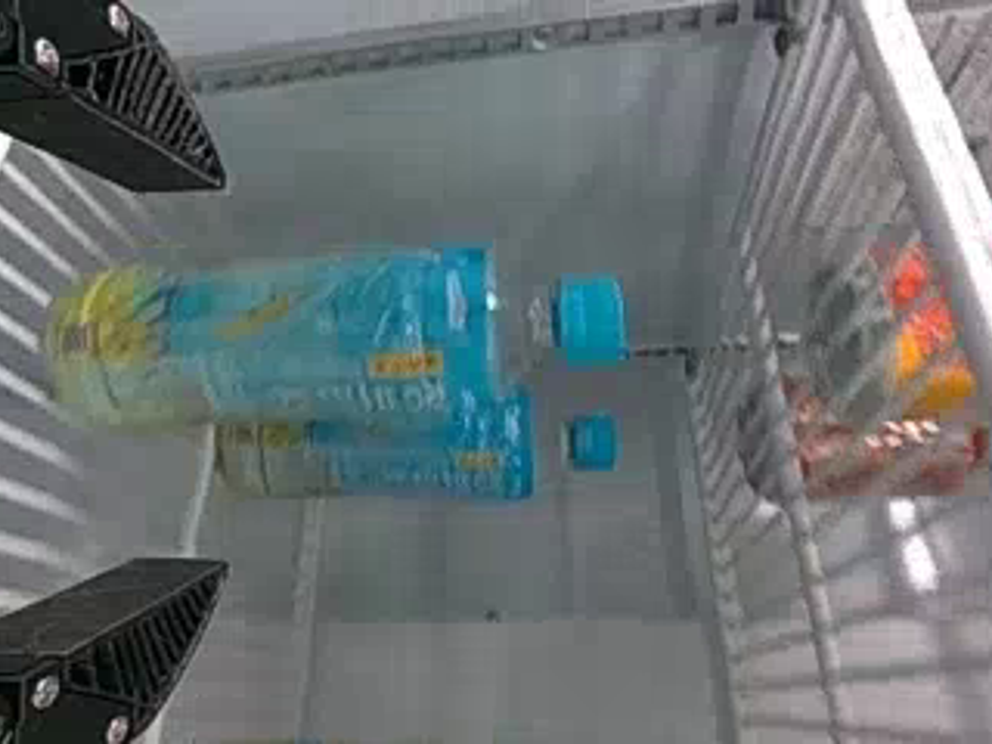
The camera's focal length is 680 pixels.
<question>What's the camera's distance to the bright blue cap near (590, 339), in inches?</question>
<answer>~9.1 inches</answer>
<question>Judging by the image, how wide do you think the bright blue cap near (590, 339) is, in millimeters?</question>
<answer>~23 millimeters</answer>
